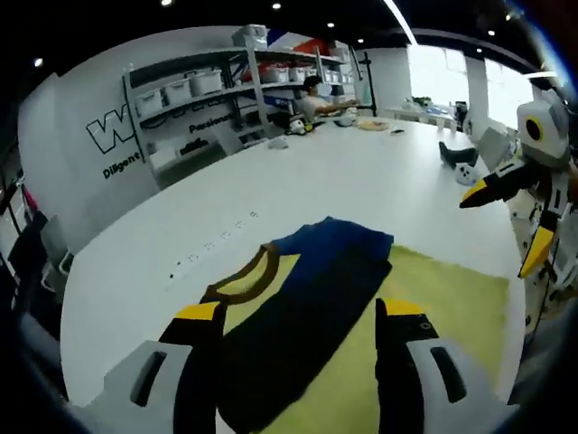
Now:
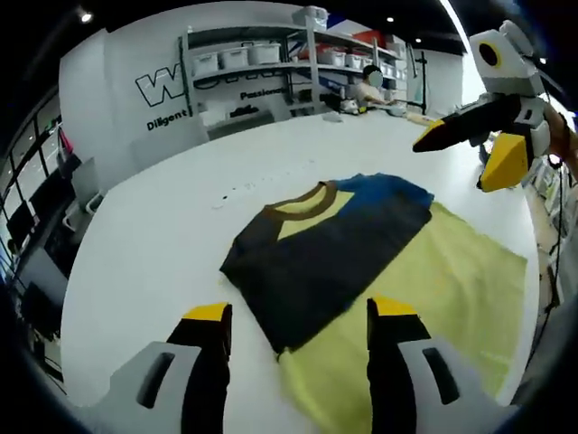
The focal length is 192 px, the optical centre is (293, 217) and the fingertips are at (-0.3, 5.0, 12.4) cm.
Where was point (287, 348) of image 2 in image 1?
[251, 432]
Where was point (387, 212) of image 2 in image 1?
[338, 275]
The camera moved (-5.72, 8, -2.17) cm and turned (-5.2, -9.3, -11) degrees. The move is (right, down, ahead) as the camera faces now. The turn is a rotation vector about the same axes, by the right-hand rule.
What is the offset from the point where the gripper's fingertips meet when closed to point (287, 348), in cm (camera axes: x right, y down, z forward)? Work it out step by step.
In image 1: (251, 432)
Lens distortion: too large to triangulate
Depth by eye ≈ 14.3 cm
Right of the camera ≈ -0.5 cm
Down from the camera ≈ 11.8 cm
From the fingertips = (right, down, depth) − fingertips = (-0.5, 11.8, 14.3) − (-0.3, 5.0, 12.4) = (-0.2, 6.8, 1.9) cm
Between the fingers? no
